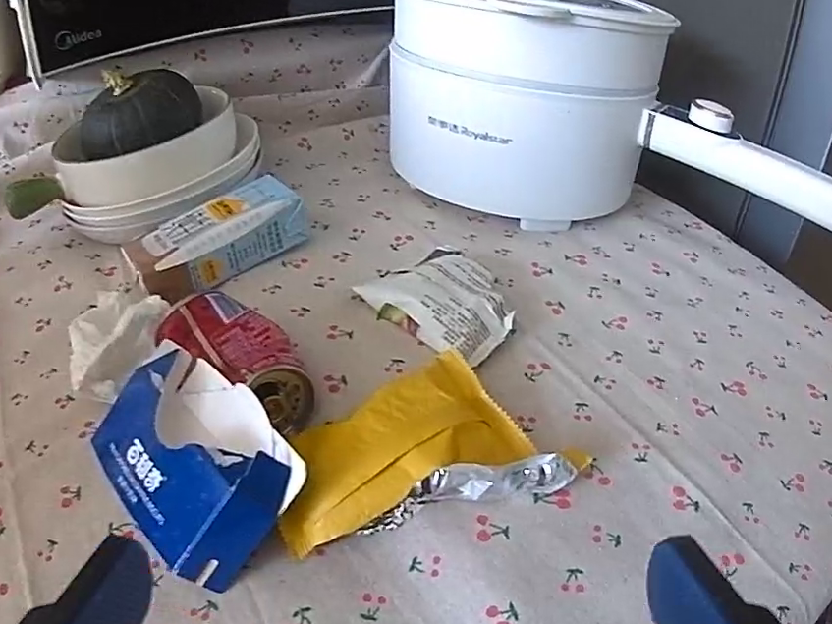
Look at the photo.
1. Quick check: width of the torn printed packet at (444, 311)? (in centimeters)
7.6 centimeters
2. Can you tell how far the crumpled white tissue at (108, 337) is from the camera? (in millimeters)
305 millimeters
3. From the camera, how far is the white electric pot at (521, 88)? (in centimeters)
36.6 centimeters
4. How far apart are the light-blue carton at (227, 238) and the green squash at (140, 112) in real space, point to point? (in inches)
5.2 inches
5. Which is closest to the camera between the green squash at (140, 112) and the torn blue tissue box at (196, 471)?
The torn blue tissue box
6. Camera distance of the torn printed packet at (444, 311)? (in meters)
0.338 meters
